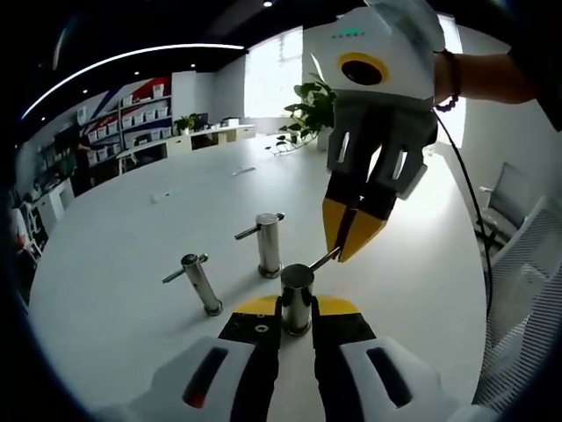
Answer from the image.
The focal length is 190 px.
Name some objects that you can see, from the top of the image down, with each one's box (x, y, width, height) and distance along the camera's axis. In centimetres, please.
green potted plant: [279, 74, 56, 76], 69.0 cm
white storage box: [153, 84, 11, 14], 318.7 cm
green potted plant: [175, 114, 20, 21], 263.1 cm

